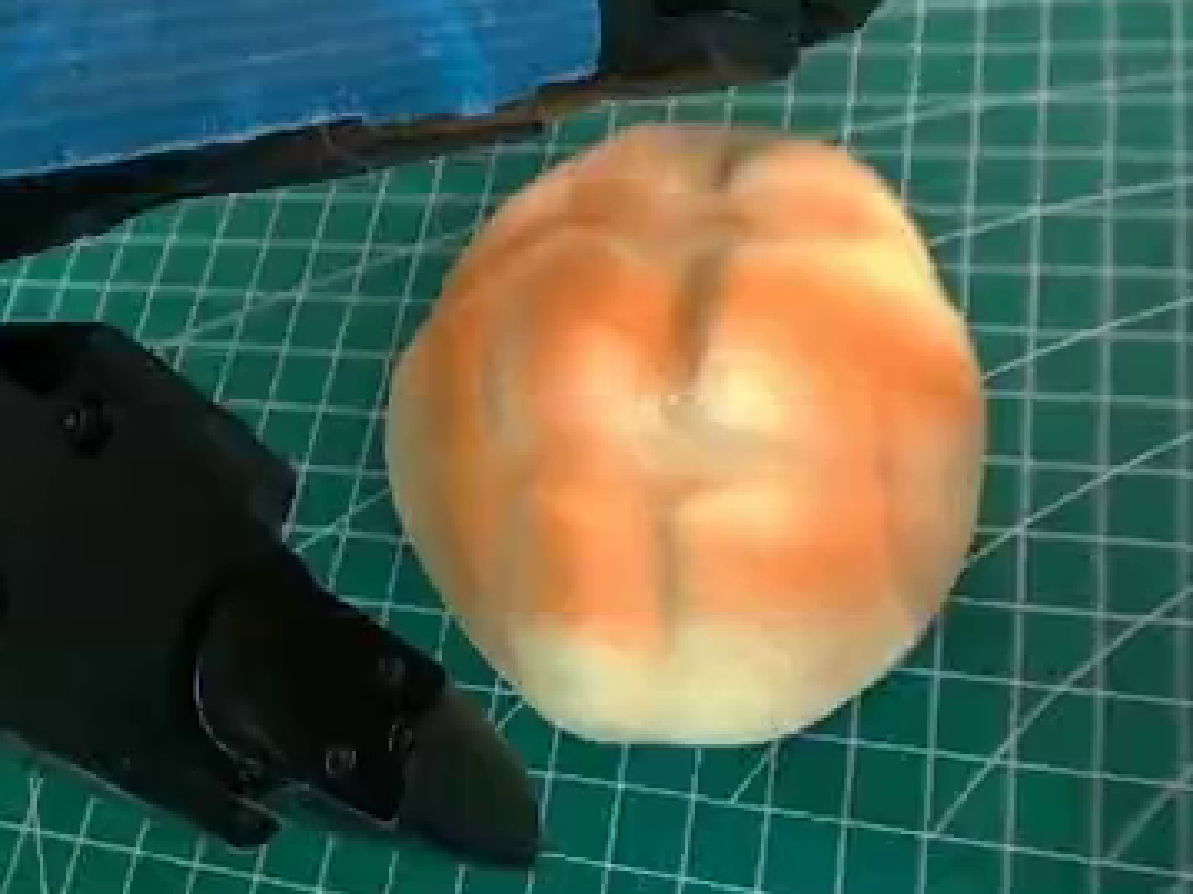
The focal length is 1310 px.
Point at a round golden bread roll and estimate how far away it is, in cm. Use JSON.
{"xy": [686, 413], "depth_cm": 13.1}
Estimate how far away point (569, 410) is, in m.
0.136
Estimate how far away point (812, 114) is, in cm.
20.4
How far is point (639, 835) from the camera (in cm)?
16.3
